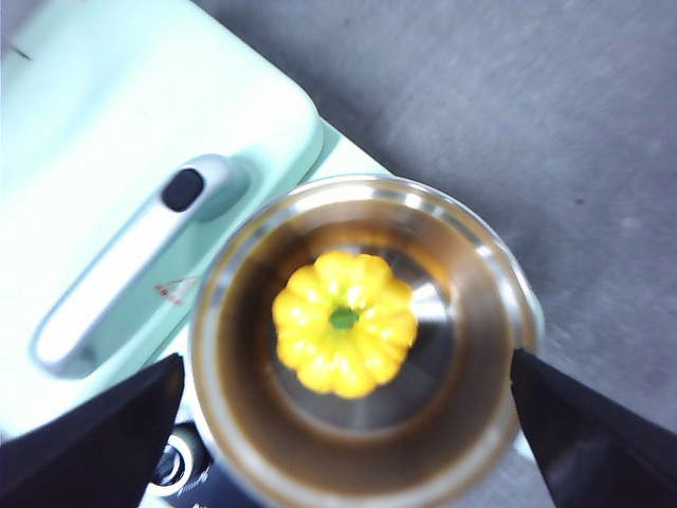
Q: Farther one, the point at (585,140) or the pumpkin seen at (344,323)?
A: The point at (585,140).
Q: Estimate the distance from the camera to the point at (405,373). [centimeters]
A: 29.3 cm.
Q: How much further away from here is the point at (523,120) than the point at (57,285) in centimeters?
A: 10.2 cm.
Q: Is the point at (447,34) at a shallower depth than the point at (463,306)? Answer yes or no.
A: No.
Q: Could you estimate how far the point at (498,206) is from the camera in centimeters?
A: 35.8 cm.
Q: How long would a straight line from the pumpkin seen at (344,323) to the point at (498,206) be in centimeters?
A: 17.8 cm.
